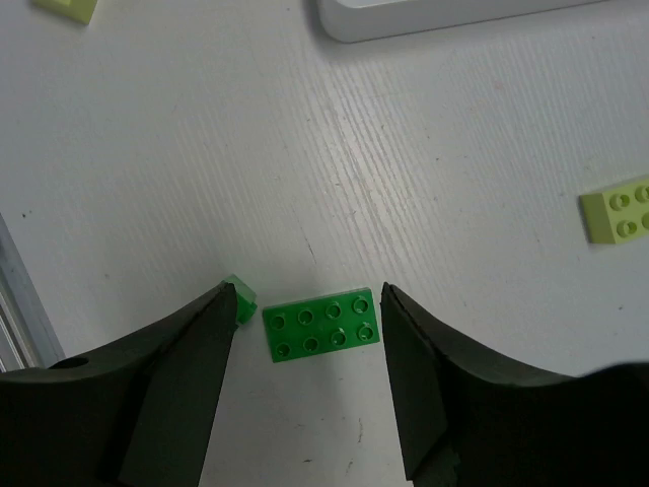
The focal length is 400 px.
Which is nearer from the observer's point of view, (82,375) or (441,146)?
(82,375)

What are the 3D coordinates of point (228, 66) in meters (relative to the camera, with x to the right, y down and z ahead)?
(-0.056, -0.106, 0.228)

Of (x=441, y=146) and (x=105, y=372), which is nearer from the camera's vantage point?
(x=105, y=372)

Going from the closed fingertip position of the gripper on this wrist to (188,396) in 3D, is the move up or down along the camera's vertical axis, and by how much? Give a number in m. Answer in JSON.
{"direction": "down", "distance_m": 0.019}

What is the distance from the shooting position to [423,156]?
0.237 m

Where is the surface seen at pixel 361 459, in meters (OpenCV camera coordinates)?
(0.022, 0.128, 0.241)

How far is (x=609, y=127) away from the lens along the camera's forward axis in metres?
0.243

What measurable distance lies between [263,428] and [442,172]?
18.7cm

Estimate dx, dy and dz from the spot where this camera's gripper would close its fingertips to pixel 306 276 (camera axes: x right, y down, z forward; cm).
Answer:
(-0.4, -0.1, 8.6)

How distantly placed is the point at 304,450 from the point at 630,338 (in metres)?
0.217

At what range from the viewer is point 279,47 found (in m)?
0.229

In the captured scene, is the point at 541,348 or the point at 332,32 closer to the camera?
the point at 332,32

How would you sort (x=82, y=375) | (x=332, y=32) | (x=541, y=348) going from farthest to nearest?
1. (x=541, y=348)
2. (x=332, y=32)
3. (x=82, y=375)

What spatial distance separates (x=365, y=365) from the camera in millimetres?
239

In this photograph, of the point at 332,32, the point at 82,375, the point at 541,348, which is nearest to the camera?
the point at 82,375

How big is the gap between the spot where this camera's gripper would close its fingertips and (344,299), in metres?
0.082

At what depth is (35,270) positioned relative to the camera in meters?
0.226

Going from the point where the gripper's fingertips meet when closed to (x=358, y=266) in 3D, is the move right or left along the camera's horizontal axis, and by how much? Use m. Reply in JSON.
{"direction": "right", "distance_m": 0.026}

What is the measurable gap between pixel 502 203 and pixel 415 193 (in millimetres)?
55

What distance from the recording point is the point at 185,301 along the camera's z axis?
0.759ft

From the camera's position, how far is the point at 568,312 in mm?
246

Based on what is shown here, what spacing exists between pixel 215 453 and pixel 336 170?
7.20 inches

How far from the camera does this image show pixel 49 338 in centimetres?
22.7

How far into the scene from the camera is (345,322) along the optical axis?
228 millimetres

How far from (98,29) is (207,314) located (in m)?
0.203

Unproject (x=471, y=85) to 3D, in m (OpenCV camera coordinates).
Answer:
(0.088, -0.098, 0.237)
